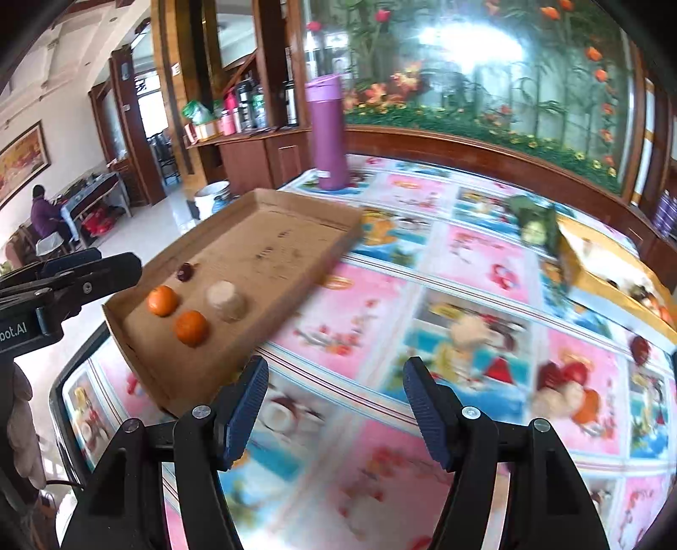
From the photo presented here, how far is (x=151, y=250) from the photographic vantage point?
6.255 ft

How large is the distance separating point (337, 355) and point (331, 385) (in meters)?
0.03

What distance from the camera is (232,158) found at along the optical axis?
1425 mm

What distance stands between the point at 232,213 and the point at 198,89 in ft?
6.40

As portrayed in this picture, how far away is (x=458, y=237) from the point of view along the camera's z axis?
1.068ft

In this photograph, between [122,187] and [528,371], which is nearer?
[528,371]

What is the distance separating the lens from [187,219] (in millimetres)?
2242

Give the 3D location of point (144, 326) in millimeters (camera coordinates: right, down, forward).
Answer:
(-224, 41, 245)

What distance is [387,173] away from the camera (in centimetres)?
49.4

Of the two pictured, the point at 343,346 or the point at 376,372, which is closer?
the point at 376,372

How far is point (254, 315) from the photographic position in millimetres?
248

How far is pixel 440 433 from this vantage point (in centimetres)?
6.8

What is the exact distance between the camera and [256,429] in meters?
0.17

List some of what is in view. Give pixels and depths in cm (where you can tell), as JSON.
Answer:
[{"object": "flowered worktop", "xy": [478, 262], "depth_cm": 28.6}, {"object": "cardboard tray", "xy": [333, 241]}]

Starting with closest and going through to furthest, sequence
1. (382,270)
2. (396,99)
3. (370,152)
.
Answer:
(382,270) < (396,99) < (370,152)

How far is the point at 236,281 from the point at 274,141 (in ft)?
4.31

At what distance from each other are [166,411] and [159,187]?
153.37 inches

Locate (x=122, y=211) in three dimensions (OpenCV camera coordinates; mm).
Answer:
(-3216, -1224, 2816)
